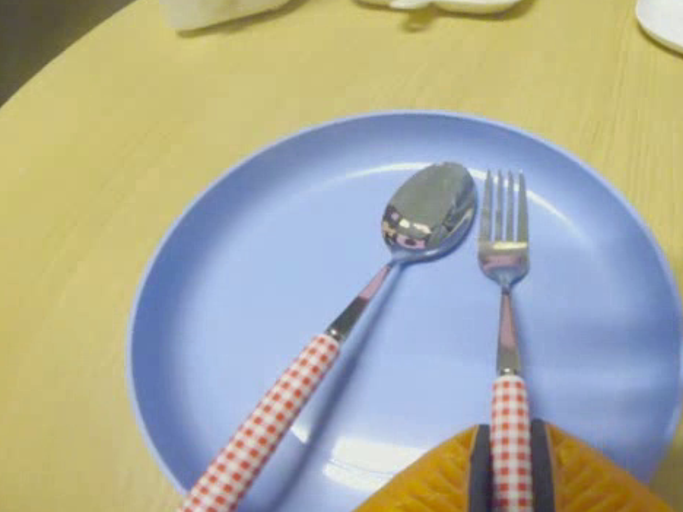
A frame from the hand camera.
Q: Tell me how far into the scene the round blue plate at x=261, y=285 sits, measured from the camera. In centimetres, please.
A: Around 20.6 centimetres
Q: In this picture, how far from the camera is the red-checked fork handle at x=511, y=460? In centimetres, please.
A: Around 11.4 centimetres
Q: Please report the distance between the lens and pixel x=416, y=101. In centimetres, please.
A: Around 26.1 centimetres
Q: What distance is pixel x=146, y=218 from the camera at? In centimetres, please.
A: Around 26.2 centimetres
Q: Tell me if pixel x=348, y=458 is beyond 30 centimetres from the camera.
A: No
Q: Pixel x=477, y=150 closer than 50 centimetres to the lens?
A: Yes
Q: Of the two, pixel x=181, y=428 and pixel x=680, y=56, which one is farther back?
A: Pixel x=680, y=56
